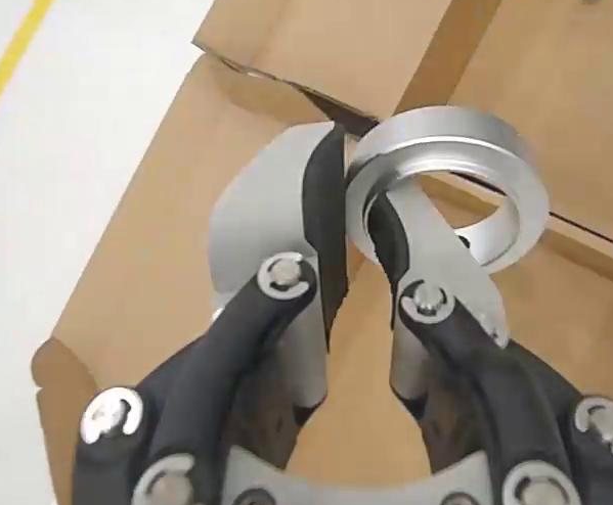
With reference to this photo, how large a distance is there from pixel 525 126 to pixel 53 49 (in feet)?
5.72

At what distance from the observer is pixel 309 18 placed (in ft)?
1.39

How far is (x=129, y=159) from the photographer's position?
1437 mm

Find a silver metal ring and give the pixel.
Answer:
(450, 142)

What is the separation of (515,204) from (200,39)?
43.3 cm

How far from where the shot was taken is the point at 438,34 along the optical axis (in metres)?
0.31

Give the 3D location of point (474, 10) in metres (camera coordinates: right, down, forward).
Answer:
(0.123, -0.176, 0.328)

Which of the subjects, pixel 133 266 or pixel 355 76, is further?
pixel 133 266

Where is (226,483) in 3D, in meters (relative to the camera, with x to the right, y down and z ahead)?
(-0.010, 0.030, 0.070)

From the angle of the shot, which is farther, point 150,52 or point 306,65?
point 150,52

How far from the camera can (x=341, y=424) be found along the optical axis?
38.6 centimetres

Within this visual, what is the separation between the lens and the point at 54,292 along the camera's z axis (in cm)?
150.4

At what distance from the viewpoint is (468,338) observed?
81 millimetres

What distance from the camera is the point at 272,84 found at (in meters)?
0.34

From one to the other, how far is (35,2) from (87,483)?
6.875 ft

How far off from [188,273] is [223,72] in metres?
0.18

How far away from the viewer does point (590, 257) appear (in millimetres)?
283

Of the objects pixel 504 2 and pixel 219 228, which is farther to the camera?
pixel 504 2
